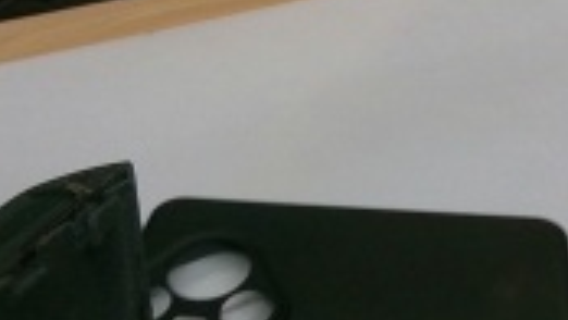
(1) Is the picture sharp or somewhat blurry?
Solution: The picture is somewhat blurry and lacks fine detail.
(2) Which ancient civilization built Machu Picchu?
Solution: The Inca civilization built Machu Picchu.
(3) Along the viewing direction, how far away is the point at x=275, y=135? (in millimeters) Digits only.
Solution: 343
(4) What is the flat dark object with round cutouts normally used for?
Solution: Protecting a phone
(5) please estimate depth for the point at x=471, y=191
(in millimeters) Digits only.
Solution: 300
(6) How far is the black phone case seen at x=367, y=295 located from the point at x=416, y=99? (in millimeters) Digits only.
Solution: 143
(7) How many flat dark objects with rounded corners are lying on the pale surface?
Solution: There is one.
(8) What's the distance from my viewpoint to the black phone case seen at x=367, y=295? (in millimeters) Digits only.
Solution: 246
